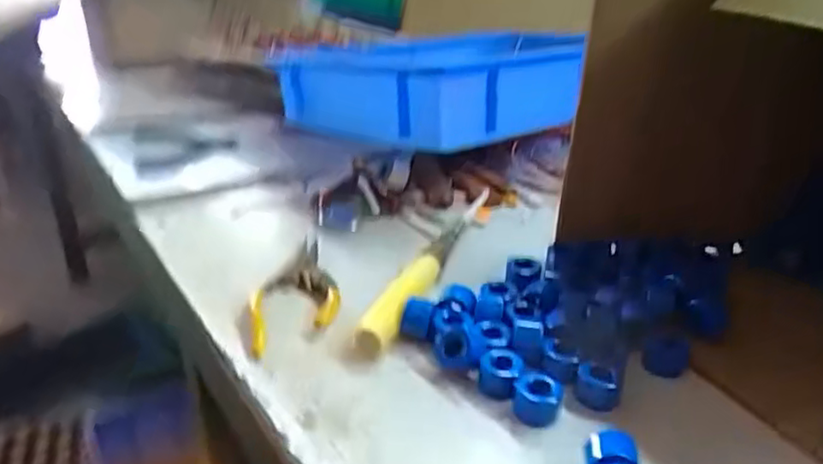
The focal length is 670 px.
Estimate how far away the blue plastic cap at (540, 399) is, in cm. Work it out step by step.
Opposite edges: (537, 372), (537, 427)
True size parallel to the image plane ≈ 3.2 cm
Size in pixels = 427 - 372 = 55 px
Depth = focal length · true size / size in pixels = 670 · 3.2 / 55 = 39.0 cm
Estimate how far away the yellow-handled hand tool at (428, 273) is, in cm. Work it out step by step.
Opposite edges: (487, 188), (362, 355)
True size parallel to the image plane ≈ 15.7 cm
Size in pixels = √((487 - 362)² + (355 - 188)²) = 209 px
Depth = focal length · true size / size in pixels = 670 · 15.7 / 209 = 50.3 cm
